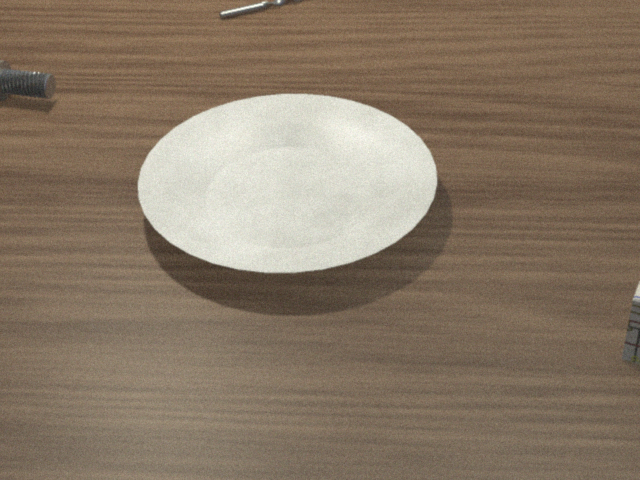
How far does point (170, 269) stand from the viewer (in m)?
0.64

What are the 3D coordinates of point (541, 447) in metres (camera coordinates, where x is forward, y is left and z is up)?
(0.543, -0.097, -0.091)

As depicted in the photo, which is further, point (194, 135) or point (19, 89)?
point (19, 89)

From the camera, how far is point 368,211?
2.187ft

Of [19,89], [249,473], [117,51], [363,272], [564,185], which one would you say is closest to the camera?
[249,473]

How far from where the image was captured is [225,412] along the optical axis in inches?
22.15

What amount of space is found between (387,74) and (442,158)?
0.10 metres

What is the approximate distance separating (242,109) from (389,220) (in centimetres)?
13.0

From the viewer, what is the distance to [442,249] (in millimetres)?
648

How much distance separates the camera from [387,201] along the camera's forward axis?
2.185 feet

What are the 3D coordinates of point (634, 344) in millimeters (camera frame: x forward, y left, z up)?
(574, -145, -48)

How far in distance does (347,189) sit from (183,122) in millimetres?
106

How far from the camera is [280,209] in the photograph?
0.67 meters

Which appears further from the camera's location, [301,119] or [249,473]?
[301,119]

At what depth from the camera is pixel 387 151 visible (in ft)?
2.29

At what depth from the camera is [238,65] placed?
794 millimetres

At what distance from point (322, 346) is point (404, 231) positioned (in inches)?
3.11
